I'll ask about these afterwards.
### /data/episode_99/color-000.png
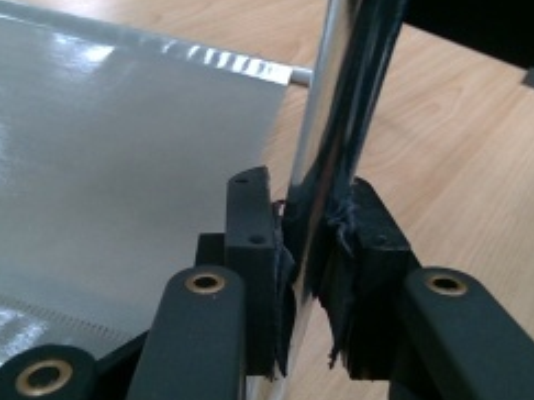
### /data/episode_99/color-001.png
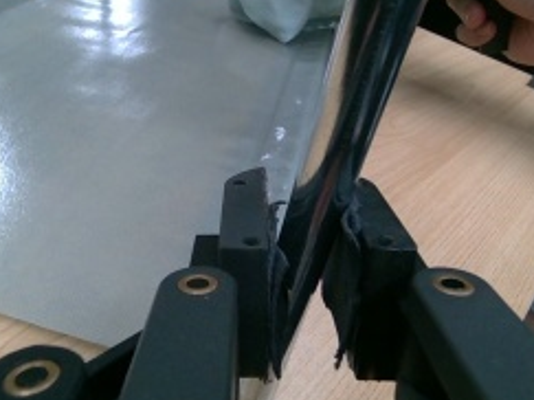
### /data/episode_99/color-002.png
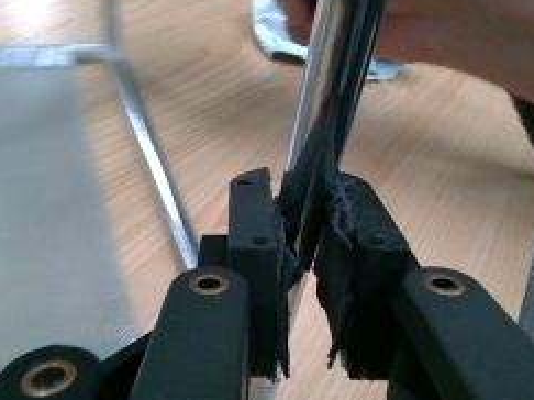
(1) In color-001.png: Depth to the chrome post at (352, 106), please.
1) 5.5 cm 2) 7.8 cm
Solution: 2) 7.8 cm
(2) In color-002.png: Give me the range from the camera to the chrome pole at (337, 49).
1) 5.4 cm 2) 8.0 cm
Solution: 2) 8.0 cm
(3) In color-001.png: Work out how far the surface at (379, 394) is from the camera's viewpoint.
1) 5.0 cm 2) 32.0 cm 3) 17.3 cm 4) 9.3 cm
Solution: 3) 17.3 cm
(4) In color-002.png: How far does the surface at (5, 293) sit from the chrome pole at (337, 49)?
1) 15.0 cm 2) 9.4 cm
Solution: 1) 15.0 cm
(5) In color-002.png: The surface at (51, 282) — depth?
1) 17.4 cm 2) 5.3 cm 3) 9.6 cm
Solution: 1) 17.4 cm
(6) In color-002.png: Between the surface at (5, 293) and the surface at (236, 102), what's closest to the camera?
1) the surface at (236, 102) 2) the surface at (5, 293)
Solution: 2) the surface at (5, 293)
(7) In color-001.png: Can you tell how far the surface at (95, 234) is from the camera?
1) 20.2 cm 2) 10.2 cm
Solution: 1) 20.2 cm
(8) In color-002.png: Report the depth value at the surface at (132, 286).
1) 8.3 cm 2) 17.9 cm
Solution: 2) 17.9 cm
